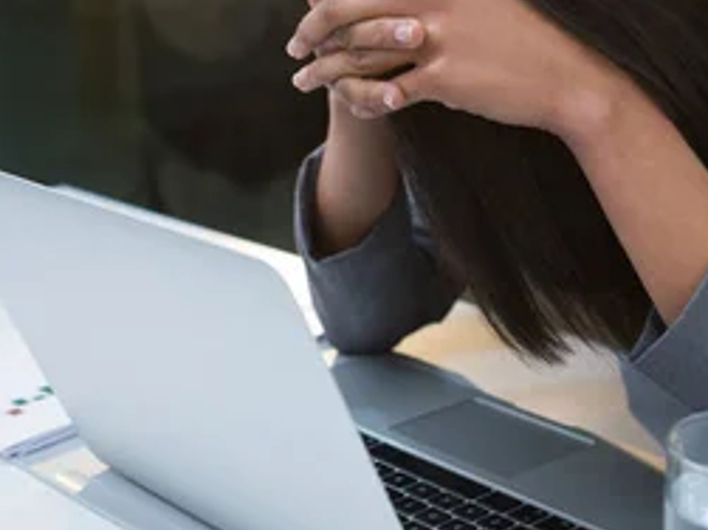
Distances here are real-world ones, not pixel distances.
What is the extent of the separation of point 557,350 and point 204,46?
7.64 feet

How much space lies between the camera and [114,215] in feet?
2.08

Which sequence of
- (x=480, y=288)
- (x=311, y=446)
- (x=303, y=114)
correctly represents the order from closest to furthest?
(x=311, y=446)
(x=480, y=288)
(x=303, y=114)

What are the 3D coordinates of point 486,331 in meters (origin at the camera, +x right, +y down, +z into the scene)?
(0.11, 0.05, 1.11)

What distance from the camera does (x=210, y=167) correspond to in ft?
10.7

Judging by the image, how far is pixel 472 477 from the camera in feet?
2.68

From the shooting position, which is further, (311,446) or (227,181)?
(227,181)

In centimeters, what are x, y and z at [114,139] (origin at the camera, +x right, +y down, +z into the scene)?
(-55, -29, 330)

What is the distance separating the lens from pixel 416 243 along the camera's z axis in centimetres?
106

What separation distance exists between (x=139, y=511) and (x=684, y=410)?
0.35 meters

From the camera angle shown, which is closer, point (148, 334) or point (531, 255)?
point (148, 334)

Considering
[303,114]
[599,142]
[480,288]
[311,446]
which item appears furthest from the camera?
[303,114]

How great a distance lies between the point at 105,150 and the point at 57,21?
12.4 inches

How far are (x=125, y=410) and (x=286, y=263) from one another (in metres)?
0.52

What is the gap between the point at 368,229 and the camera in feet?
3.45

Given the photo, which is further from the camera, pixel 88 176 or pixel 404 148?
pixel 88 176

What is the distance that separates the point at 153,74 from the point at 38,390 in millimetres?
2302

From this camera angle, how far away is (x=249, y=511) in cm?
72

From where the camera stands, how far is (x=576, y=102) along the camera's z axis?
76 centimetres

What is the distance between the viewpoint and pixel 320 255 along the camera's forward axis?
1.05 metres

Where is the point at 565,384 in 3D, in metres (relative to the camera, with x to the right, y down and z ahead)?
(0.15, 0.08, 0.98)

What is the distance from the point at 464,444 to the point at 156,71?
8.14 ft

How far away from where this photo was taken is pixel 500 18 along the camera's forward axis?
2.51ft
